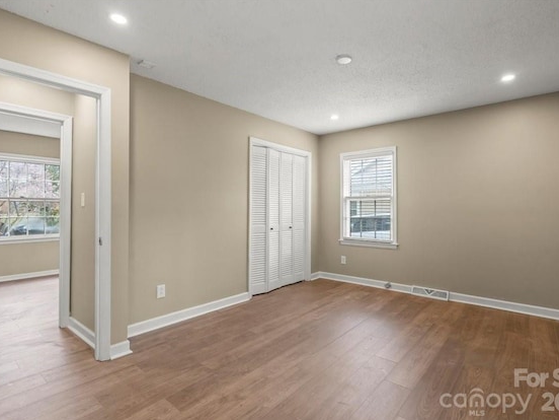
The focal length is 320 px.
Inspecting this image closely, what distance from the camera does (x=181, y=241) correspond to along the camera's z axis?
363cm

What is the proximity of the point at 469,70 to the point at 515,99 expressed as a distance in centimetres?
121

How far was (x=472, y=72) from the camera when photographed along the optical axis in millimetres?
3036

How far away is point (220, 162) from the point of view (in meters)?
4.03

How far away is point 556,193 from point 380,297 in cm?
234

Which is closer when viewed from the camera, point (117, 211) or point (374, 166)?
point (117, 211)

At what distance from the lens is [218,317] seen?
3.68 metres

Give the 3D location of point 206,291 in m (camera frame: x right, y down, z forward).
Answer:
(-0.85, 0.96, 3.85)

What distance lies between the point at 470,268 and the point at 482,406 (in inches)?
92.3

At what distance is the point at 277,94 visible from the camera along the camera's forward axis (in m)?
3.72

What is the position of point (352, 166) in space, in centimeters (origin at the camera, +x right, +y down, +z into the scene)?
(121, -70, 526)

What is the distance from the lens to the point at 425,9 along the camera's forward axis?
215 centimetres

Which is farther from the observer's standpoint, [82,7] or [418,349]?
[418,349]

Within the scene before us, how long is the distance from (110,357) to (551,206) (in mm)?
4639

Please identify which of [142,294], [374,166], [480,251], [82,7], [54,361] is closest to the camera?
[82,7]

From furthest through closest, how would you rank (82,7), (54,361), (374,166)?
(374,166), (54,361), (82,7)

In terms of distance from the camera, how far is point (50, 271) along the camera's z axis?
235 inches

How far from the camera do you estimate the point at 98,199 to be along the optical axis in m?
2.72

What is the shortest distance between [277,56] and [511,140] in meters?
2.94

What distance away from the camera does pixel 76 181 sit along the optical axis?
3.36 meters

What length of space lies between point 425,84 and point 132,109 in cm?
299

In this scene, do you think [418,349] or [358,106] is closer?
[418,349]

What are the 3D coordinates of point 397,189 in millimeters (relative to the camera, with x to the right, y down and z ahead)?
(1739, -305, 4696)
